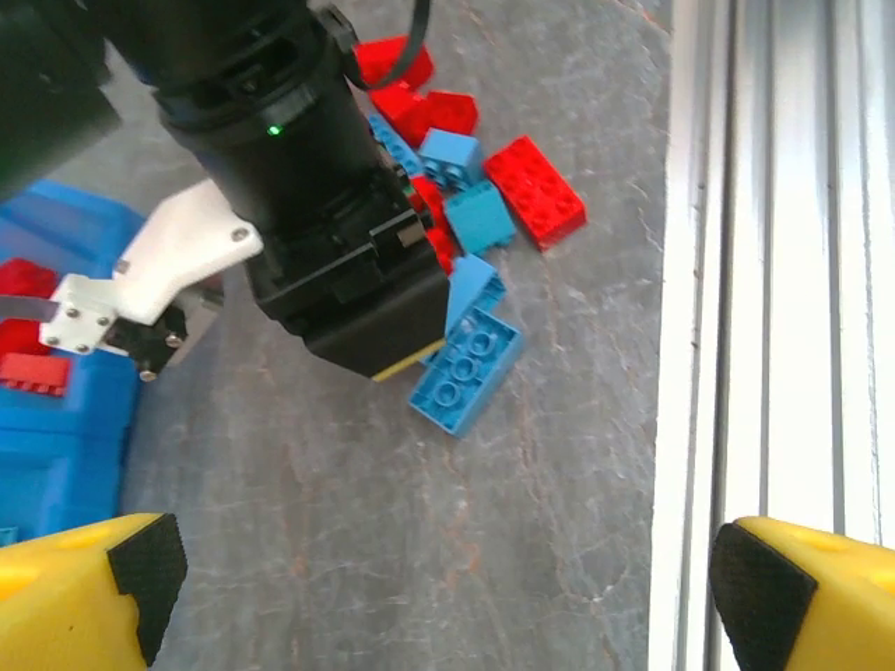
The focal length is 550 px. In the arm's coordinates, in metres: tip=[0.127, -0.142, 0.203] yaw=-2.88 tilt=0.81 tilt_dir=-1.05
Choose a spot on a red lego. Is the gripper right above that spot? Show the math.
Red lego: pixel (35, 373)
Going straight down, the gripper lands at: (557, 527)
Gap right in the image ≈ -0.334 m
Gap up in the image ≈ 0.099 m
Image right, in the arm's axes = (cos(yaw), sin(yaw)) = (cos(-2.88), sin(-2.88)) = (-0.966, -0.259)
Image up, in the arm's axes = (-sin(yaw), cos(yaw)) = (0.259, -0.966)
Move = gap right × image right + gap up × image up = -0.334 × (-0.966, -0.259) + 0.099 × (0.259, -0.966) = (0.348, -0.009) m
Target = tip + move = (0.127, -0.142) + (0.348, -0.009) = (0.475, -0.151) m
Distance to move = √(0.348² + (-0.009)²) = 0.348 m
Lined up (within 0.02 m)? 0.348 ≥ 0.02, so no
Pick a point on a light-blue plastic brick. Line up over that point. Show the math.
Light-blue plastic brick: pixel (452, 157)
Going straight down, the gripper lands at: (557, 527)
Gap right in the image ≈ -0.041 m
Gap up in the image ≈ 0.205 m
Image right, in the arm's axes = (cos(yaw), sin(yaw)) = (cos(-2.88), sin(-2.88)) = (-0.966, -0.259)
Image up, in the arm's axes = (-sin(yaw), cos(yaw)) = (0.259, -0.966)
Move = gap right × image right + gap up × image up = -0.041 × (-0.966, -0.259) + 0.205 × (0.259, -0.966) = (0.093, -0.187) m
Target = tip + move = (0.127, -0.142) + (0.093, -0.187) = (0.220, -0.329) m
Distance to move = √(0.093² + (-0.187)²) = 0.209 m
Lined up before the move (within 0.02 m)? 0.209 ≥ 0.02, so no
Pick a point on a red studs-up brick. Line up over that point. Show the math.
Red studs-up brick: pixel (541, 199)
Going straight down, the gripper lands at: (557, 527)
Gap right in the image ≈ 0.007 m (measured parallel to the ground, though from here the point appears left of the landing spot)
Gap up in the image ≈ 0.175 m
Image right, in the arm's axes = (cos(yaw), sin(yaw)) = (cos(-2.88), sin(-2.88)) = (-0.966, -0.259)
Image up, in the arm's axes = (-sin(yaw), cos(yaw)) = (0.259, -0.966)
Move = gap right × image right + gap up × image up = 0.007 × (-0.966, -0.259) + 0.175 × (0.259, -0.966) = (0.039, -0.171) m
Target = tip + move = (0.127, -0.142) + (0.039, -0.171) = (0.166, -0.313) m
Distance to move = √(0.039² + (-0.171)²) = 0.175 m
Lined up before the move (within 0.02 m)? 0.175 ≥ 0.02, so no
